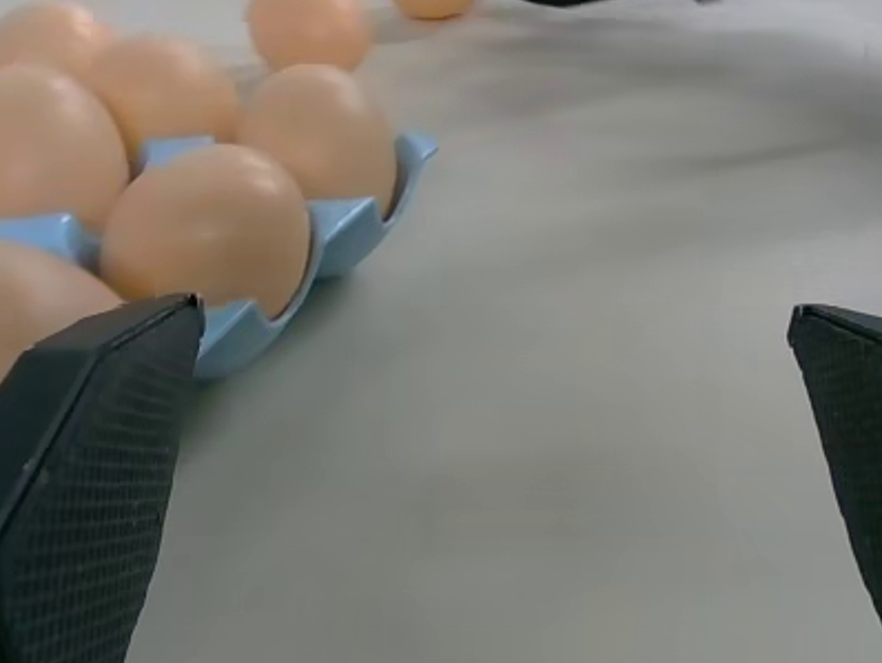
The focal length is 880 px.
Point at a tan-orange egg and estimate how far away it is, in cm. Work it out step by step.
Location: (209, 225)
Opposite edges: (112, 213), (308, 238)
Span in pixels = sqrt((308 - 112)^2 + (238 - 213)^2) = 198 px
Real span: about 4.0 cm
Distance from the camera = focal length * real span / span in pixels = 880 * 4.0 / 198 = 17.8 cm
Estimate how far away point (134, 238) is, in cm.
17.3
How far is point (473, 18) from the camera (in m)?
0.41
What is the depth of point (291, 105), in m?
0.21
